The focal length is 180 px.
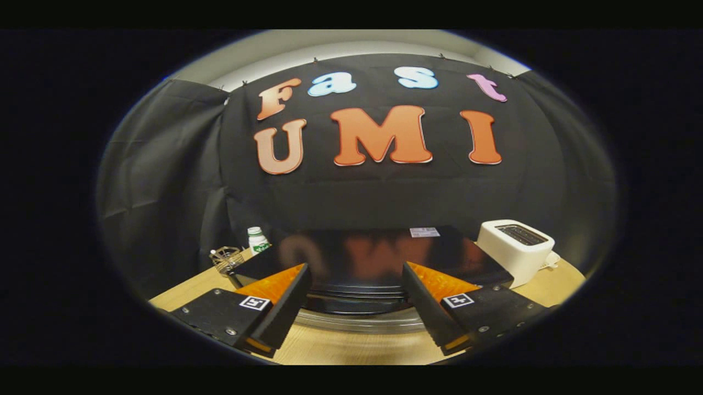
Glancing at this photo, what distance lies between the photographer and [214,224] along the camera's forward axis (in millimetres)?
738

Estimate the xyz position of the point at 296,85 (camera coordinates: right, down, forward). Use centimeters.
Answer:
(-27.6, -63.0, 61.2)

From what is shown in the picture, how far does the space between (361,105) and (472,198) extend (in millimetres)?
619

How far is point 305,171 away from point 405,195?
42.0 cm

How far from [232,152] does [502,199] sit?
1.33 meters

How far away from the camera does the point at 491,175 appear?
581 millimetres

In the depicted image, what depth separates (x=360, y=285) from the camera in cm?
19.1

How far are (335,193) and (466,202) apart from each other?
0.54m

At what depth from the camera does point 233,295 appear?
73 mm

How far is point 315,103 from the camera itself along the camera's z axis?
0.63 meters

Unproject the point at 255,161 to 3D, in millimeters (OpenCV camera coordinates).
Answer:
(-488, -239, 746)

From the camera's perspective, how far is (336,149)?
0.67 m

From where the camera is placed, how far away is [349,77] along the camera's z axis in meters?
0.57

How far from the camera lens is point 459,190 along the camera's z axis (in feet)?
2.07

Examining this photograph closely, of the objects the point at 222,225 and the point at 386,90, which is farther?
the point at 222,225

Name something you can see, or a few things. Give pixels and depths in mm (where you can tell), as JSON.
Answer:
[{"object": "white slot toaster", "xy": [514, 249]}, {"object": "pale label", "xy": [423, 232]}, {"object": "green label", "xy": [257, 240], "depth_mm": 400}, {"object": "wooden table", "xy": [340, 348]}, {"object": "curved metal band", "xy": [362, 321]}, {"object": "small wire basket", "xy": [226, 259]}]
